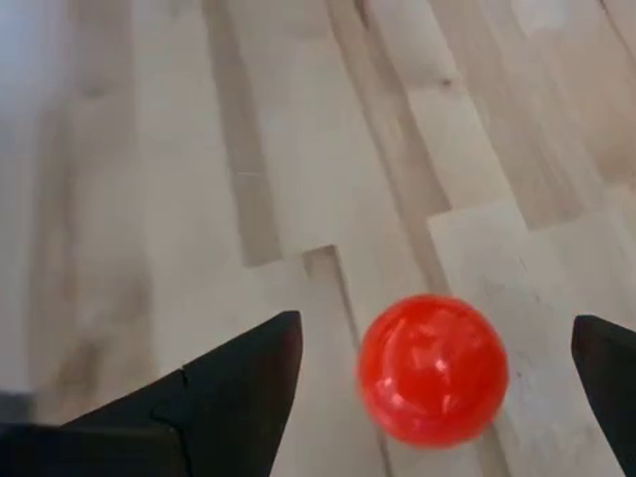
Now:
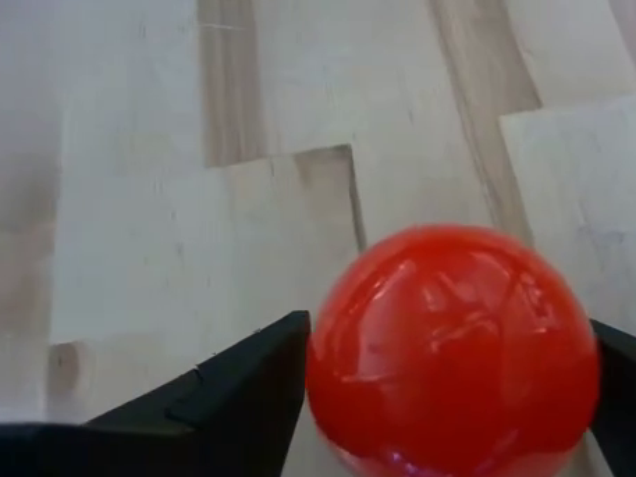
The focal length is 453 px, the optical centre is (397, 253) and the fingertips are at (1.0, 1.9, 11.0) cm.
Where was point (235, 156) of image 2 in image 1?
[263, 258]
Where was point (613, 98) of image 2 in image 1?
[494, 200]
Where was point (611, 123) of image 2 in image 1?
[494, 216]
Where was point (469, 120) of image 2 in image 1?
[406, 222]
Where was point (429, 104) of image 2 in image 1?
[381, 214]
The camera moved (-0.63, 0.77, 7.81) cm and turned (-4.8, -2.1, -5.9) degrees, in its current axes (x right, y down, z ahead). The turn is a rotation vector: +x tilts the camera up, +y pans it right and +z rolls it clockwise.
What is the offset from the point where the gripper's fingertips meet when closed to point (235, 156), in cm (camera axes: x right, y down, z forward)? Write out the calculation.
In image 1: (263, 258)
Lens distortion: small
With the camera's turn undone = (263, 258) rotated by (4.8, 2.1, 5.9) degrees = (283, 207)
Disparity in y = 207 - 156 = 51 px
Pixels from centre = 207 - 253 = -46 px
Depth = (focal length * move down - pixels from centre * move ahead) / disparity = (453 * 0.77 - (-46) * 7.81) / 51 = (348.81 - (-359.26)) / 51 = 708.07 / 51 = 13.9 cm
Right of the camera = (x - centre x) * depth / focal length = (235 - 397) * 13.9 / 453 = -5.0 cm
Down from the camera = (y - centre y) * depth / focal length = (156 - 253) * 13.9 / 453 = -3.0 cm
From the fingertips = (right, down, depth) - fingertips = (-5.0, -3.0, 13.9) - (1.0, 1.9, 11.0) = (-6.0, -4.9, 2.9) cm
Between the fingers? no
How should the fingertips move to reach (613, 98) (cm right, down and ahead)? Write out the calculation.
In image 1: (494, 200)
Lens distortion: small
With the camera's turn undone = (494, 200) rotated by (4.8, 2.1, 5.9) degrees = (520, 172)
Disparity in x = 520 - 613 = -93 px
Pixels from centre = 520 - 397 = 123 px
Depth = (focal length * move right - pixels from centre * move ahead) / disparity = (453 * (-0.63) - 123 * 7.81) / (-93) = (-285.39 - 960.63) / (-93) = -1246.02 / (-93) = 13.4 cm
Right of the camera = (x - centre x) * depth / focal length = (613 - 397) * 13.4 / 453 = 6.4 cm
Down from the camera = (y - centre y) * depth / focal length = (98 - 253) * 13.4 / 453 = -4.6 cm
From the fingertips = (right, down, depth) - fingertips = (6.4, -4.6, 13.4) - (1.0, 1.9, 11.0) = (5.4, -6.5, 2.4) cm
Between the fingers? no
